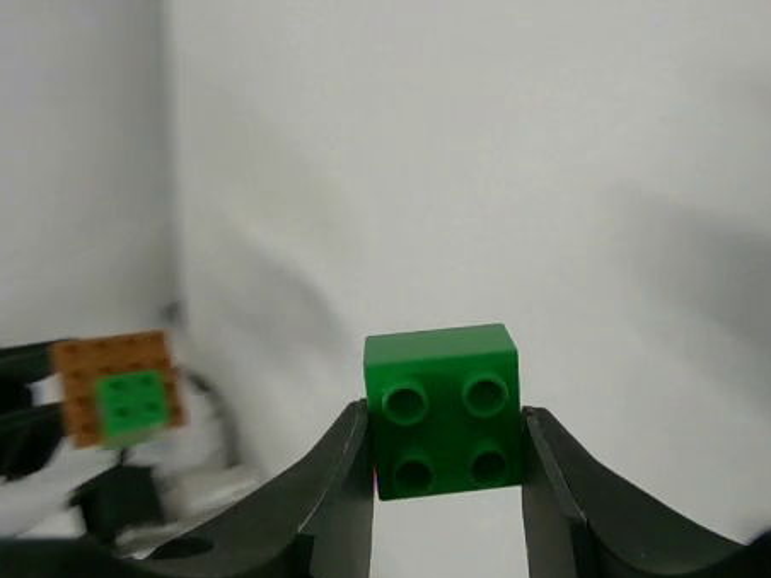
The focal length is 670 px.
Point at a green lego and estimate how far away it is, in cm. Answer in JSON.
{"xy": [440, 386], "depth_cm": 13.6}
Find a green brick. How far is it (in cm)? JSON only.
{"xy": [133, 408], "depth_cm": 38.1}
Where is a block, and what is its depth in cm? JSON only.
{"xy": [81, 360], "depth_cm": 38.4}
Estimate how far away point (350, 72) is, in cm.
42.3
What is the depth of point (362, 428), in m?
0.125
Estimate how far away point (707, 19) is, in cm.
22.5
